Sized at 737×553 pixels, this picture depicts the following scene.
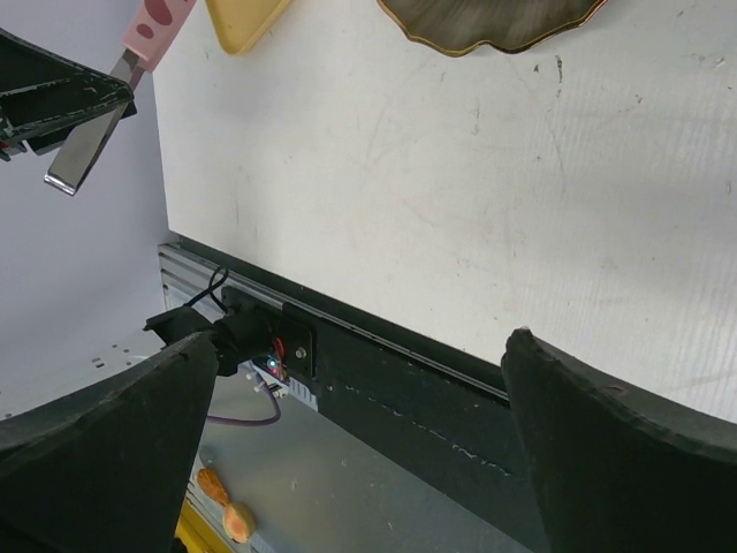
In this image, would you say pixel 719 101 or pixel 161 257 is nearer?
pixel 719 101

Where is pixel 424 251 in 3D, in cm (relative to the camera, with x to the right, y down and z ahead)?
(5.1, -2.3, 45.7)

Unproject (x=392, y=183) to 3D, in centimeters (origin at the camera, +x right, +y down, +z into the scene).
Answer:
(2.2, -8.6, 46.4)

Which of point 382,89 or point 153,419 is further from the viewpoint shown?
point 382,89

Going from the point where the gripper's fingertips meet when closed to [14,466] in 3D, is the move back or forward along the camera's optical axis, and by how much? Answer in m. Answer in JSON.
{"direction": "back", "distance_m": 0.086}

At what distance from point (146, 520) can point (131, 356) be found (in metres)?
0.512

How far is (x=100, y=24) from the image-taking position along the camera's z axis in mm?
695

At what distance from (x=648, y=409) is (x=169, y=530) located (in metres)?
0.104

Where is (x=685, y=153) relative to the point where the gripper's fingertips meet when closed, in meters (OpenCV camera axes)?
(0.196, -0.094, 0.153)

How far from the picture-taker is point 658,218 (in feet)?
1.051

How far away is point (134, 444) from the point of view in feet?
0.313

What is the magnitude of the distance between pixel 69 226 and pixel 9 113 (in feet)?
1.651

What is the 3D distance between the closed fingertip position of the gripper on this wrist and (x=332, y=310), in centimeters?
43.1

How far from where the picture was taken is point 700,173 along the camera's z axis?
0.299m

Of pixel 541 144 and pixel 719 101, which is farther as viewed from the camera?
pixel 541 144

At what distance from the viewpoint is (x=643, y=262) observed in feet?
1.091

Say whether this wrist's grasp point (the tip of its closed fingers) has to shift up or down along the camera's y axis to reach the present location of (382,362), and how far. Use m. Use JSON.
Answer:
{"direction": "down", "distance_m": 0.073}

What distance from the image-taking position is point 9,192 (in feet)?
2.240

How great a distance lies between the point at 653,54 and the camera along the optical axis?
30.2 centimetres

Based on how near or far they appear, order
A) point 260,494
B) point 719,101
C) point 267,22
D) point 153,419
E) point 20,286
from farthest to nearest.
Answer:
1. point 260,494
2. point 20,286
3. point 267,22
4. point 719,101
5. point 153,419

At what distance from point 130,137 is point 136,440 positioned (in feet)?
2.582

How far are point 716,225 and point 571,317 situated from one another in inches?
4.45

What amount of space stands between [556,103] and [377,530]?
1.715 feet

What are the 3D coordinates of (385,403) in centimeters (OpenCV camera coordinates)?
(1.8, 13.9, 54.2)

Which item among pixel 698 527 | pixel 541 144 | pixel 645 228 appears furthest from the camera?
pixel 541 144

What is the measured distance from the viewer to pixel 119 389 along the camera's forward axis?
96 millimetres

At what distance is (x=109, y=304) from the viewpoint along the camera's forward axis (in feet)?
2.729
